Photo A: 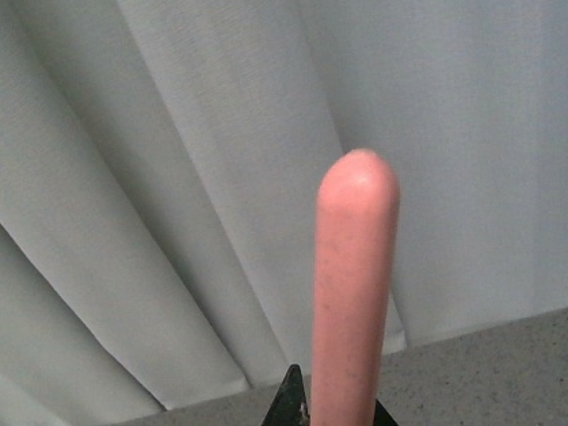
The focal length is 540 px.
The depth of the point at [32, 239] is 32 centimeters.
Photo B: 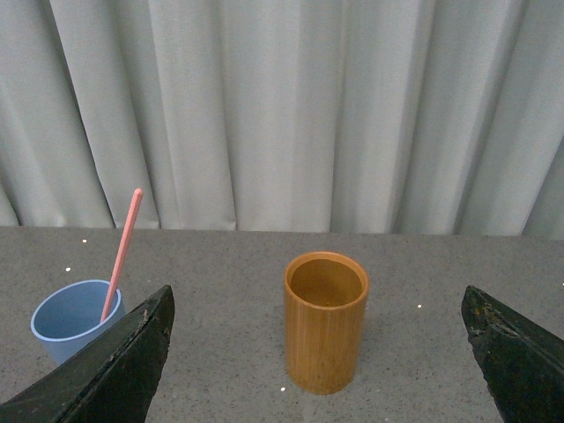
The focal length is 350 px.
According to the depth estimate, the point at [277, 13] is 46 centimeters from the camera.
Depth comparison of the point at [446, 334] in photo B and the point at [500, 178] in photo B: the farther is the point at [500, 178] in photo B.
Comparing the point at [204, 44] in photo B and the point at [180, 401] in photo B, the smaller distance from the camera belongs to the point at [180, 401] in photo B.
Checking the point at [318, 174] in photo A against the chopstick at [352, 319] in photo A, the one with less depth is the chopstick at [352, 319] in photo A.
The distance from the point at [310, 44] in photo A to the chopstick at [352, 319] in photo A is 28 centimeters.
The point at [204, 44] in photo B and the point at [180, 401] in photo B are 44 centimeters apart.
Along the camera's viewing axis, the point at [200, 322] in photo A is 41 centimeters out.
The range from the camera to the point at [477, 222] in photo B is 67 centimeters.
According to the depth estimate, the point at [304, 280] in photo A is 38 centimeters from the camera.
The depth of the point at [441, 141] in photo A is 35 centimeters.
